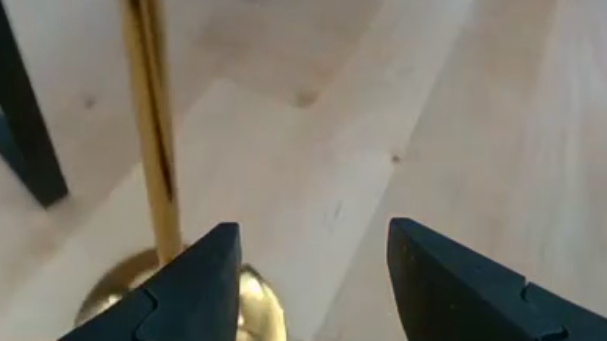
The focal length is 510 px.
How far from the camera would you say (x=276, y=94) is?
23.5cm

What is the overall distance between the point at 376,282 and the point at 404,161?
0.197 ft

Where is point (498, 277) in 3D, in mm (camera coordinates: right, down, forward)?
(29, 16, 79)

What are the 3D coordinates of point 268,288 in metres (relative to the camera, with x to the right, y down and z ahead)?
(-0.012, 0.040, 0.172)

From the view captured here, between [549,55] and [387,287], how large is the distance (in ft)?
0.594

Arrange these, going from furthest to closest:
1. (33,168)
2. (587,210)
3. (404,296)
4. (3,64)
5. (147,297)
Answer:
(587,210), (33,168), (3,64), (404,296), (147,297)

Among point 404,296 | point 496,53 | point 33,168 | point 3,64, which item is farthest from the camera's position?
point 496,53

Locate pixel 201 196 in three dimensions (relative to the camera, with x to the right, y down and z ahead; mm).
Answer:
(-40, 10, 193)

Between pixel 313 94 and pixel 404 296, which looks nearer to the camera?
pixel 404 296

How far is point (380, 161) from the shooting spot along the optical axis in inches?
8.57

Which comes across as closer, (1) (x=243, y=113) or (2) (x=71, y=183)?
(2) (x=71, y=183)

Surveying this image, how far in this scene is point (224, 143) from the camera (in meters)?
0.212

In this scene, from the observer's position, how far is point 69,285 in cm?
16.3

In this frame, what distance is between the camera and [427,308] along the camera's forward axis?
0.089 metres

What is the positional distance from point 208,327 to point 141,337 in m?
0.015

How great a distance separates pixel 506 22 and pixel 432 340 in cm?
26.1

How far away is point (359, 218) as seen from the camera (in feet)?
0.648

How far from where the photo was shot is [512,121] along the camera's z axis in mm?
245

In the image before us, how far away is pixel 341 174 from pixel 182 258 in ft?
0.432

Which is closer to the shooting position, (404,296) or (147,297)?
(147,297)

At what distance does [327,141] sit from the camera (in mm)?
221

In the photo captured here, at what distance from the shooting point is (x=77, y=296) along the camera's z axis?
161 millimetres

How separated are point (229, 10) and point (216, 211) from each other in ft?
0.439
